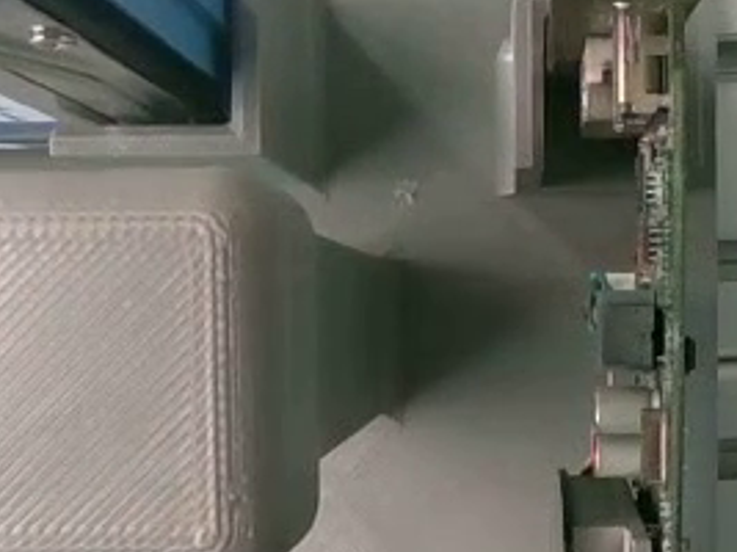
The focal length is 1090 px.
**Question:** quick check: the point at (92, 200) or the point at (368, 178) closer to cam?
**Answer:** point at (92, 200)

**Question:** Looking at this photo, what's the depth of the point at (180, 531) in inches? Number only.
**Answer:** 2.9

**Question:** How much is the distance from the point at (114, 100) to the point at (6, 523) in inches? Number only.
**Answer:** 4.1

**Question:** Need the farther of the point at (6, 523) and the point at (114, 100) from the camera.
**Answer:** point at (114, 100)

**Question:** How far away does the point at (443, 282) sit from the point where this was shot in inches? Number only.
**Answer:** 8.4

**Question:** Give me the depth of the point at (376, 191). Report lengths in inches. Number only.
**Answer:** 8.5

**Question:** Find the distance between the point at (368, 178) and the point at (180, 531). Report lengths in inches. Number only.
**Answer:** 5.8

